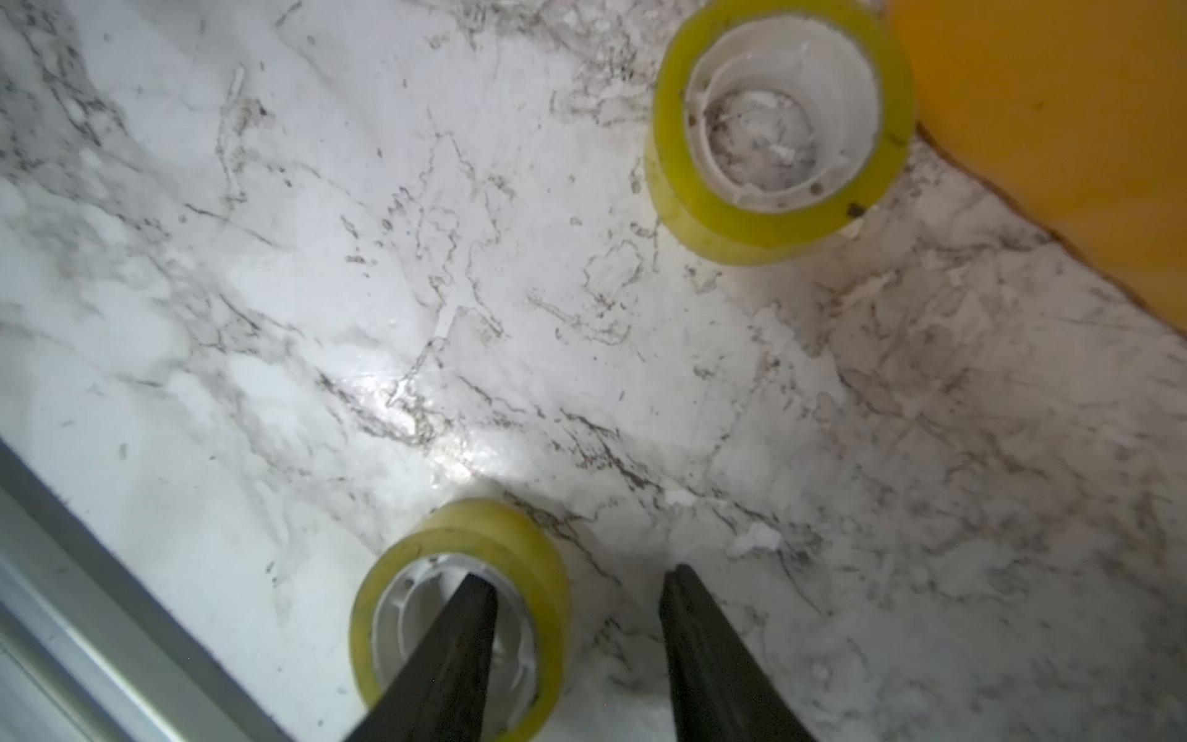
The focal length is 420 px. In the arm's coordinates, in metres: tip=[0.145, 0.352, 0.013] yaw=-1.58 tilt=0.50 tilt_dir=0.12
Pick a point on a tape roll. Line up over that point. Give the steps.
Tape roll: pixel (818, 52)
Going straight down, the gripper lands at: (583, 601)
Offset right in the picture ≈ 0.047 m
Offset up in the picture ≈ 0.109 m
Picture right, in the arm's axes = (cos(yaw), sin(yaw)) = (cos(-1.58), sin(-1.58)) = (-0.009, -1.000)
Picture up, in the arm's axes = (-sin(yaw), cos(yaw)) = (1.000, -0.009)
Move = offset right × picture right + offset up × picture up = 0.047 × (-0.009, -1.000) + 0.109 × (1.000, -0.009) = (0.109, -0.048) m
New position = tip + move = (0.145, 0.352) + (0.109, -0.048) = (0.254, 0.304) m
Length of the move = √(0.109² + (-0.048)²) = 0.119 m
Lined up before the move (within 0.02 m)? 0.119 ≥ 0.02, so no
